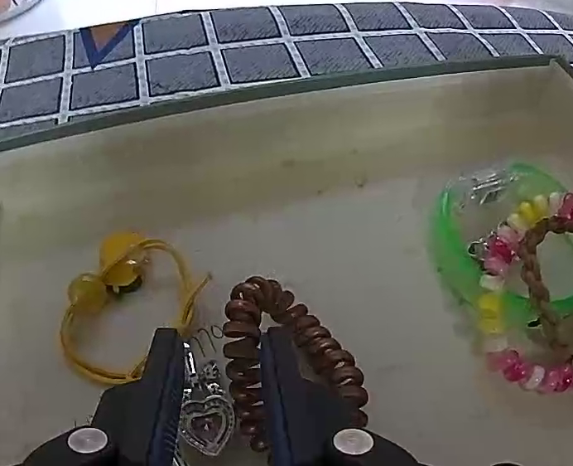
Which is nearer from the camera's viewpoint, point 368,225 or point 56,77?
point 368,225

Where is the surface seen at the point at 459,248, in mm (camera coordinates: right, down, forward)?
(64, 6, 179)

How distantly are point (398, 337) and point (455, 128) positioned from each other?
11.3 centimetres

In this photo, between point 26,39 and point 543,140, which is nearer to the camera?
point 543,140

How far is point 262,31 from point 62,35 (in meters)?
0.12

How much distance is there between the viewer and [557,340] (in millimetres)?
157

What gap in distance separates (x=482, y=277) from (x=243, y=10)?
8.75 inches

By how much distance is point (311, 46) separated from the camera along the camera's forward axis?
0.28 metres

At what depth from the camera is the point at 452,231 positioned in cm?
18.3

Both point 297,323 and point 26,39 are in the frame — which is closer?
point 297,323

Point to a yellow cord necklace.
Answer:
(120, 301)

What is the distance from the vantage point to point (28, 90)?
25.1 cm

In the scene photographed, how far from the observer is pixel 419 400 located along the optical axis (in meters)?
0.16

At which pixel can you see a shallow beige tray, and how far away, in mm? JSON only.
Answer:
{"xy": [302, 160], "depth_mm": 217}

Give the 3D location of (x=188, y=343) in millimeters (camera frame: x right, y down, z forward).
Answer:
(-32, 37, 165)

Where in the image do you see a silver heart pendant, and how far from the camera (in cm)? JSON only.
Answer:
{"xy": [209, 425], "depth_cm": 14.3}

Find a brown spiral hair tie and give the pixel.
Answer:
(340,366)

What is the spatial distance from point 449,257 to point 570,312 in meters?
0.05

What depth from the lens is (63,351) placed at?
0.522ft

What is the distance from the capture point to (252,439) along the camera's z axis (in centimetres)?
14.1

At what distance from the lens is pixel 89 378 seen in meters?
0.15
